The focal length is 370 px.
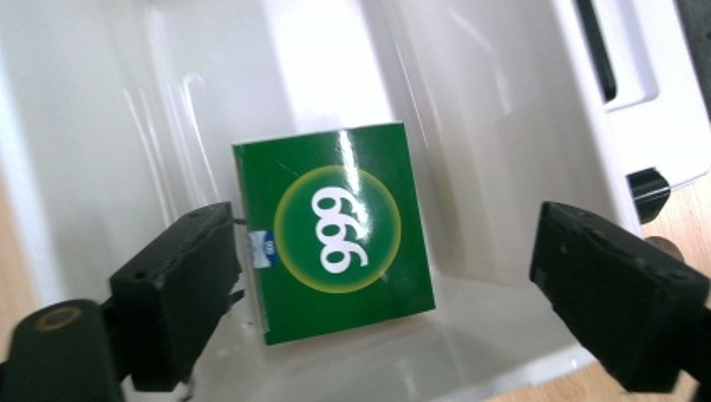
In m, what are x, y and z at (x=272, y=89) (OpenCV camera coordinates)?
(-0.051, -0.068, 0.224)

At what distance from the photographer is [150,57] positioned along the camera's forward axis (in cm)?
21.3

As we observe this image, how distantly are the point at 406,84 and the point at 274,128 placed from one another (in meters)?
0.089

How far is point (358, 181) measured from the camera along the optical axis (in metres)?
0.152

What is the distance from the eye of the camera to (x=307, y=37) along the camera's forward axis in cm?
22.9

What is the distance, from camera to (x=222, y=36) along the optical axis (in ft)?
0.722

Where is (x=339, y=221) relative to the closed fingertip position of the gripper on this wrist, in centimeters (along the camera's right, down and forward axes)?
(-1.5, 0.2, 3.8)

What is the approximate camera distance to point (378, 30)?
23.6 cm

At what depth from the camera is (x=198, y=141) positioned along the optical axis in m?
0.216

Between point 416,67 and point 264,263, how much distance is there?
16.2 centimetres

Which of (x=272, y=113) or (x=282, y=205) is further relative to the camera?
(x=272, y=113)

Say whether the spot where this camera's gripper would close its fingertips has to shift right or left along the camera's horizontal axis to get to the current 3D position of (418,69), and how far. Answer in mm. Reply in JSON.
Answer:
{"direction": "right", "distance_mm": 32}

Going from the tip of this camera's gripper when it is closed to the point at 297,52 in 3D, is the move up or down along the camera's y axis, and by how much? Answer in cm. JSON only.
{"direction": "up", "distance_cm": 9.9}

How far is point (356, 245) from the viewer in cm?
15.2

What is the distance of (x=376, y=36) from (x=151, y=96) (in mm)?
142

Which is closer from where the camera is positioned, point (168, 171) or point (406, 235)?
point (406, 235)

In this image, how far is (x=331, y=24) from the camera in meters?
0.232

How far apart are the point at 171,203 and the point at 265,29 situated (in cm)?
12.0

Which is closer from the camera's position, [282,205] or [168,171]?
[282,205]

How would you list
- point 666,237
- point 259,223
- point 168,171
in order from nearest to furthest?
point 259,223 < point 168,171 < point 666,237

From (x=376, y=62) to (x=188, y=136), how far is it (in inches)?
4.91

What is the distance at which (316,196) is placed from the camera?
14.9 cm

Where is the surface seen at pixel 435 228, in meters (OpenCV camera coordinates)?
(0.051, 0.018, 0.232)

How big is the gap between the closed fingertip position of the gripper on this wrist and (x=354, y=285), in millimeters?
49

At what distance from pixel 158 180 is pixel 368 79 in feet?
0.460

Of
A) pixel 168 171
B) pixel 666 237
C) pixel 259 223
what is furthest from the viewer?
pixel 666 237

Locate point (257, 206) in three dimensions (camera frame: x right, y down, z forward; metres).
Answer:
(-0.039, 0.003, 0.146)
